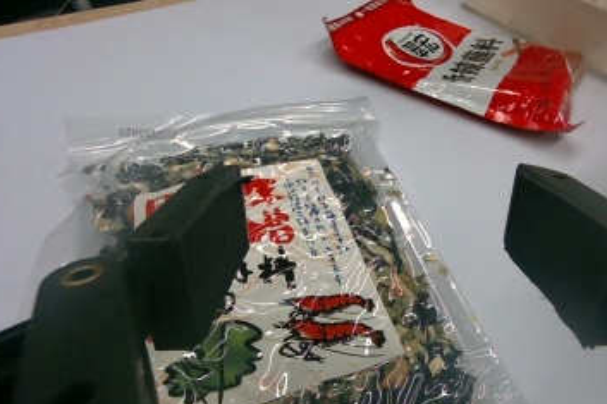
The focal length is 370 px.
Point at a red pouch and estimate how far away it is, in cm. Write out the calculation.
Position in the image: (504, 78)
Opposite edges: (325, 20), (569, 97)
Apparent size = √((569 − 325)² + (97 − 20)²) = 256 px
Real size ≈ 21.0 cm
Depth = focal length × real size ÷ apparent size = 370 × 21.0 ÷ 256 = 30.4 cm
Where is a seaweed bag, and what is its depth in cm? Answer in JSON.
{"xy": [344, 330], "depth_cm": 15.3}
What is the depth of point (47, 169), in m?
0.214
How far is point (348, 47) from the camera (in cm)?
31.3
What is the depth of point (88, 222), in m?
0.178
